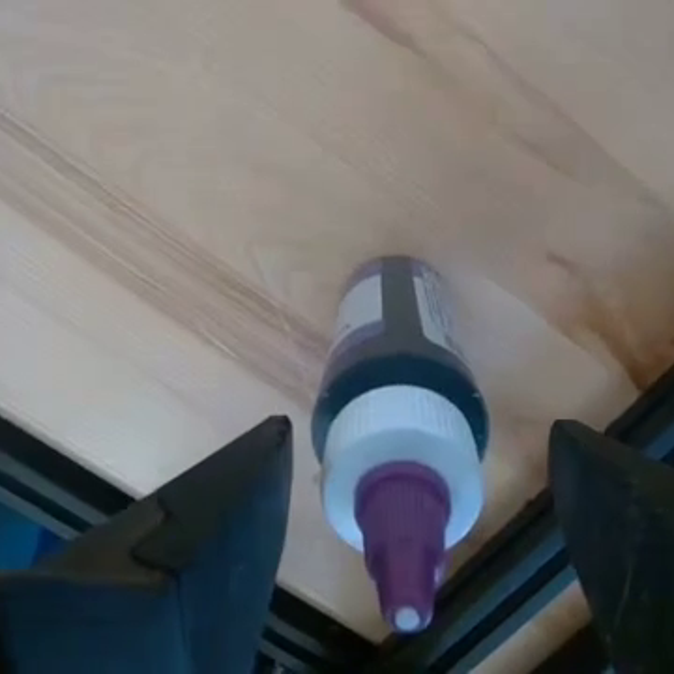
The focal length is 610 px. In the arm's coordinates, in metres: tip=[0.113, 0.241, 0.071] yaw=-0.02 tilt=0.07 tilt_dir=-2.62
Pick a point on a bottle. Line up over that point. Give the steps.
Bottle: pixel (401, 412)
Going straight down, the gripper lands at: (422, 439)
Offset right in the image ≈ -0.003 m
Offset up in the image ≈ 0.014 m
Image right, in the arm's axes = (cos(yaw), sin(yaw)) = (cos(-0.02), sin(-0.02)) = (1.000, -0.020)
Image up, in the arm's axes = (-sin(yaw), cos(yaw)) = (0.020, 1.000)
Move = offset right × image right + offset up × image up = -0.003 × (1.000, -0.020) + 0.014 × (0.020, 1.000) = (-0.003, 0.014) m
Goal = tip + move = (0.113, 0.241) + (-0.003, 0.014) = (0.110, 0.255) m
Distance to move = √((-0.003)² + 0.014²) = 0.014 m
Already lined up (within 0.02 m)? 0.014 < 0.02, so yes
